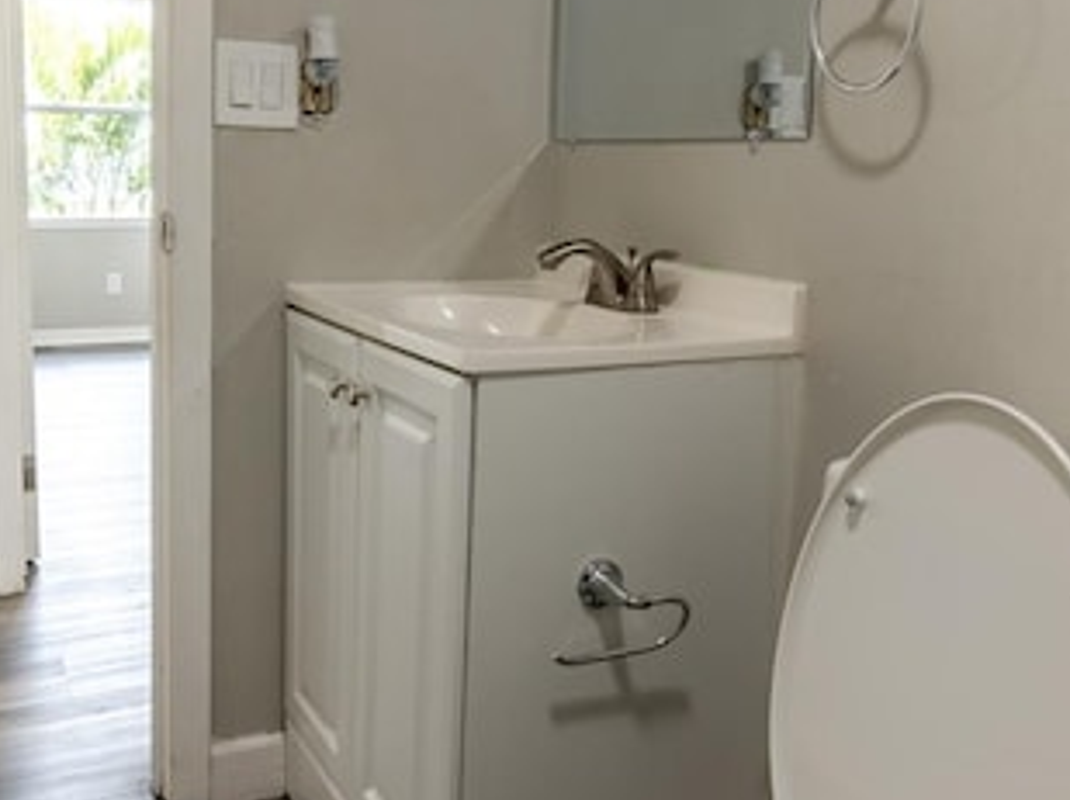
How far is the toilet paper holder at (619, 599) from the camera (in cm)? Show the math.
Edges: (552, 660), (691, 604)
Real size ≈ 18.2 cm
Size in the image = √((691 − 552)² + (660 − 604)²) = 150 px
Focal length ≈ 1030 px
Depth = focal length × real size / size in the image = 1030 × 18.2 / 150 = 125.0 cm
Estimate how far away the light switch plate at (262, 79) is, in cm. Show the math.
Edges: (256, 40), (256, 129)
Real size ≈ 14.1 cm
Size in the image = 129 − 40 = 89 px
Depth = focal length × real size / size in the image = 1030 × 14.1 / 89 = 163.2 cm
